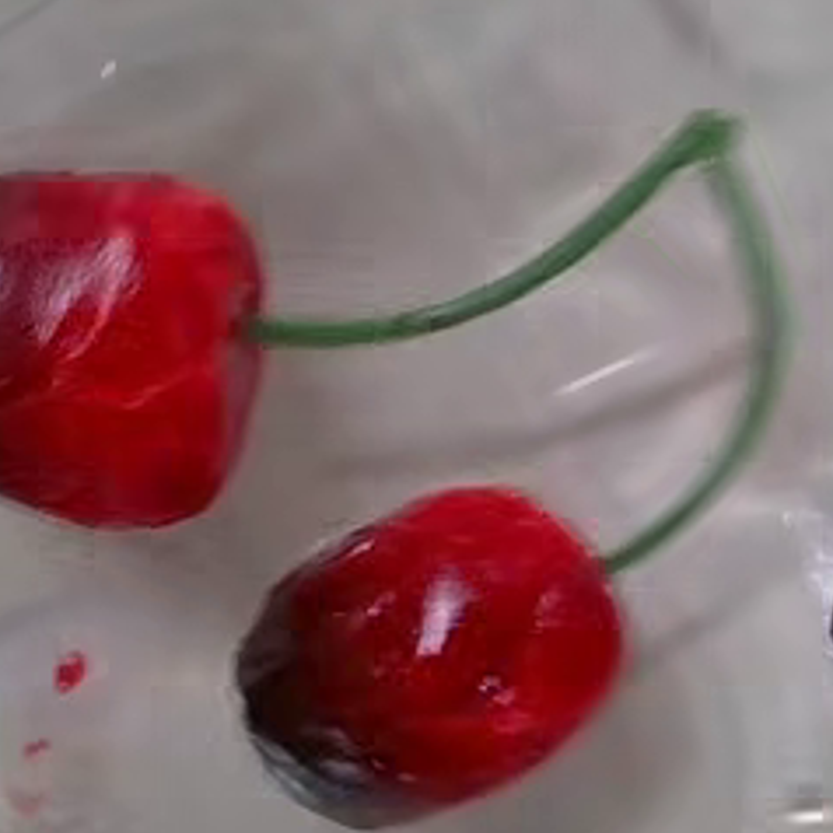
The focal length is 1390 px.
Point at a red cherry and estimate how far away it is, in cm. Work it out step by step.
Position in the image: (71, 362)
Edge pixels: (75, 176), (75, 519)
Apparent size = 519 - 176 = 343 px
Real size ≈ 2.7 cm
Distance from the camera = focal length × real size / apparent size = 1390 × 2.7 / 343 = 10.9 cm
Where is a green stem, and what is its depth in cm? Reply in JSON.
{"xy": [708, 134], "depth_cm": 12.3}
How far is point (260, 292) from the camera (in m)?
0.117
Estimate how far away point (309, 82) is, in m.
0.126
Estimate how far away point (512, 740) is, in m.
0.103
